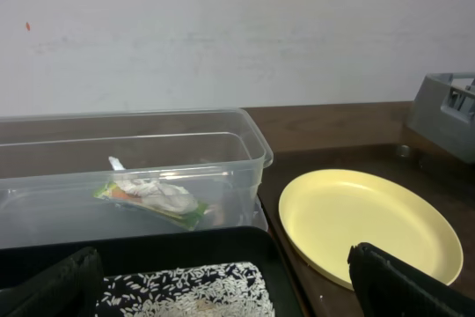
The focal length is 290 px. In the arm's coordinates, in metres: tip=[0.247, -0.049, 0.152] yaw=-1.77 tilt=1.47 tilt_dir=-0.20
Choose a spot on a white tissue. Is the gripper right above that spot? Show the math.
White tissue: at (167, 197)
Spot straight below the gripper: below the picture
Error right in the picture ~ -0.046 m
Error up in the picture ~ 0.137 m
Picture right, in the arm's axes = (cos(yaw), sin(yaw)) = (cos(-1.77), sin(-1.77)) = (-0.198, -0.980)
Picture up, in the arm's axes = (-sin(yaw), cos(yaw)) = (0.980, -0.198)
Move = error right * picture right + error up * picture up = -0.046 * (-0.198, -0.980) + 0.137 * (0.980, -0.198) = (0.143, 0.018) m
Target = tip + move = (0.247, -0.049) + (0.143, 0.018) = (0.390, -0.031) m
Distance to move = sqrt(0.143**2 + 0.018**2) = 0.144 m
Lined up (within 0.02 m)? 0.144 >= 0.02, so no
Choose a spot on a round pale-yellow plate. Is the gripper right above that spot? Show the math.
Round pale-yellow plate: at (346, 208)
Spot straight below the gripper: below the picture
Error right in the picture ~ 0.159 m
Error up in the picture ~ 0.206 m
Picture right, in the arm's axes = (cos(yaw), sin(yaw)) = (cos(-1.77), sin(-1.77)) = (-0.198, -0.980)
Picture up, in the arm's axes = (-sin(yaw), cos(yaw)) = (0.980, -0.198)
Move = error right * picture right + error up * picture up = 0.159 * (-0.198, -0.980) + 0.206 * (0.980, -0.198) = (0.170, -0.197) m
Target = tip + move = (0.247, -0.049) + (0.170, -0.197) = (0.417, -0.246) m
Distance to move = sqrt(0.170**2 + (-0.197)**2) = 0.260 m
Lined up (within 0.02 m)? 0.260 >= 0.02, so no
